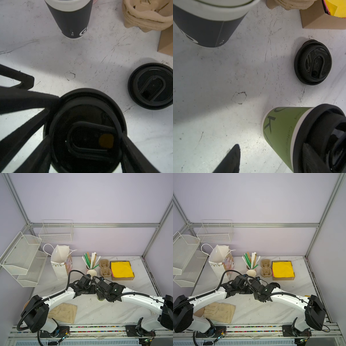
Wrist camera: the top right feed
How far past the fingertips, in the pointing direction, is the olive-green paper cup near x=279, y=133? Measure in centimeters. Approximately 3.5 cm
